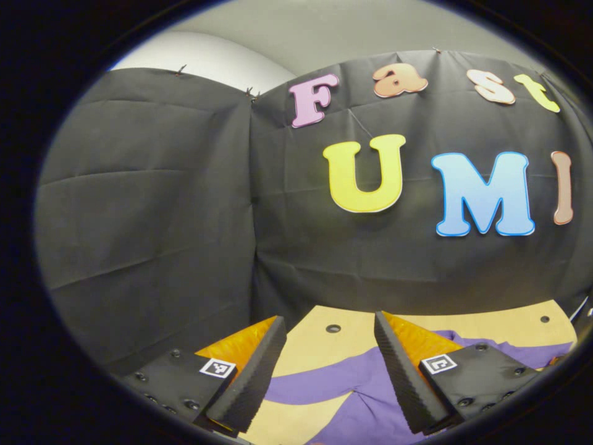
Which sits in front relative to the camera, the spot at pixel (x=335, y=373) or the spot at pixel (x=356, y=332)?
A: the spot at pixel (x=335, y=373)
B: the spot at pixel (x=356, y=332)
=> A
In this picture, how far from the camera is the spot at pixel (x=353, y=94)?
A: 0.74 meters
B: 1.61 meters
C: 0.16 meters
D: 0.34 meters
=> A
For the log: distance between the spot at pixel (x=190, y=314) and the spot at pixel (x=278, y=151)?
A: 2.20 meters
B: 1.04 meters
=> B
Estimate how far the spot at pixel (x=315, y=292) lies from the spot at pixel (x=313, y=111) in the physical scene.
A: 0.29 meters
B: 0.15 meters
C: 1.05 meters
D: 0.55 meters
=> C
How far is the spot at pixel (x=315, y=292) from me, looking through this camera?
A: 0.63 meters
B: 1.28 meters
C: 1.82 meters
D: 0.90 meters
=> D
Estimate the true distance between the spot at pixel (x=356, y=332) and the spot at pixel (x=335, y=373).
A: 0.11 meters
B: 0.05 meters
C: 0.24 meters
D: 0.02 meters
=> C
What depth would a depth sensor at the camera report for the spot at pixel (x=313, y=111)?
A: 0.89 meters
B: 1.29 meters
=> A
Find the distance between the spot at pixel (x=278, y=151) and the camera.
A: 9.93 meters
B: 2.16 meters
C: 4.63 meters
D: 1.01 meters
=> D
